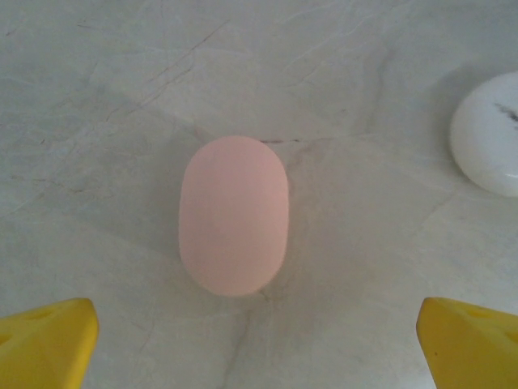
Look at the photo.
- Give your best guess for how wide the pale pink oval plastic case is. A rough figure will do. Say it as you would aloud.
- Four centimetres
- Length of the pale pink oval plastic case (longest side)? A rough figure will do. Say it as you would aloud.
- Six centimetres
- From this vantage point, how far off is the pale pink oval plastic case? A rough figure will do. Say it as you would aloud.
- Twelve centimetres
